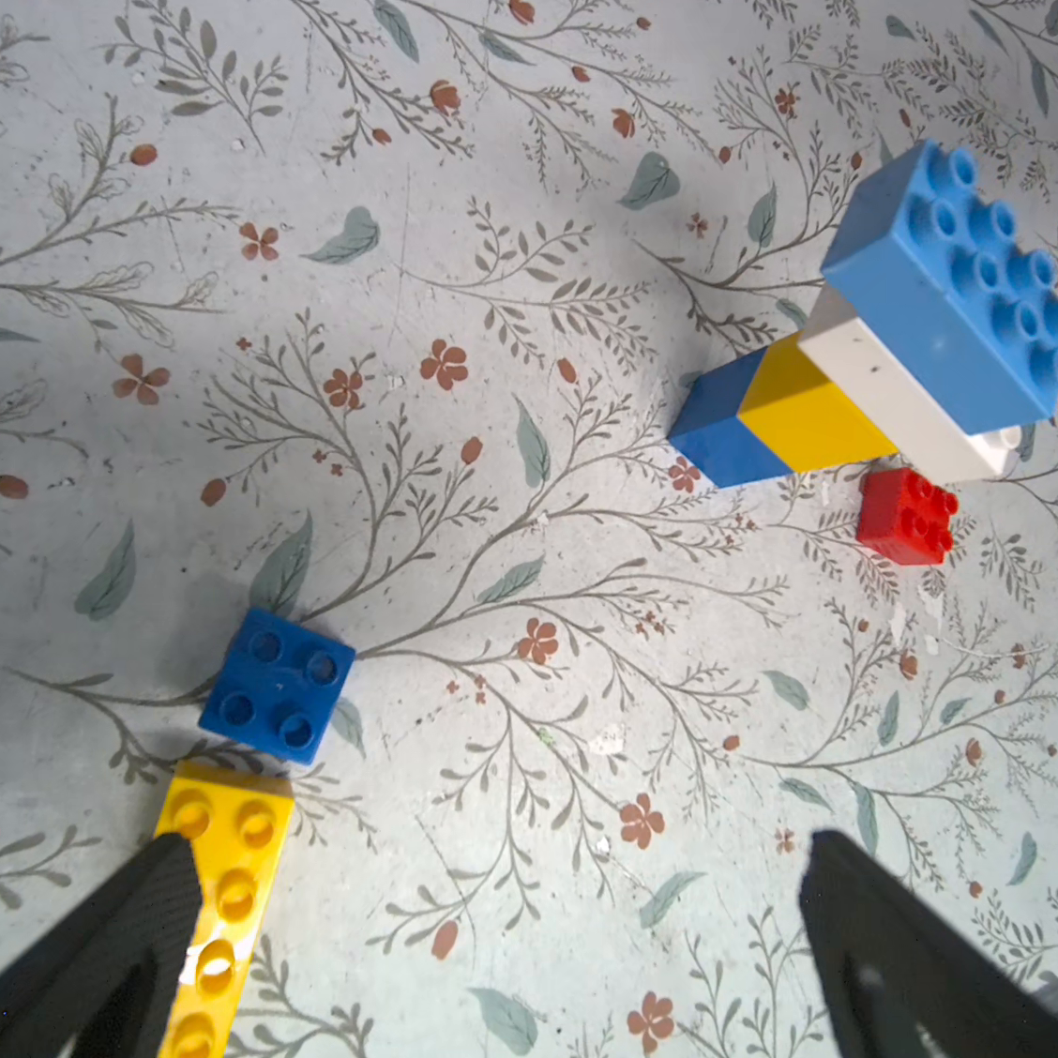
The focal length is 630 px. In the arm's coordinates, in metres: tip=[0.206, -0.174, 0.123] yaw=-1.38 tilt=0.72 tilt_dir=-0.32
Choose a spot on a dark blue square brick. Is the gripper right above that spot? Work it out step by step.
Dark blue square brick: at (279, 685)
Where the gripper would land: (355, 732)
Error right in the picture ≈ -0.024 m
Error up in the picture ≈ 0.017 m
Picture right, in the arm's axes = (cos(yaw), sin(yaw)) = (cos(-1.38), sin(-1.38)) = (0.190, -0.982)
Picture up, in the arm's axes = (-sin(yaw), cos(yaw)) = (0.982, 0.190)
Move = error right * picture right + error up * picture up = -0.024 * (0.190, -0.982) + 0.017 * (0.982, 0.190) = (0.012, 0.027) m
Target = tip + move = (0.206, -0.174) + (0.012, 0.027) = (0.218, -0.147) m
Length of the move = sqrt(0.012^2 + 0.027^2) = 0.030 m
Lined up (within 0.02 m)? 0.030 >= 0.02, so no
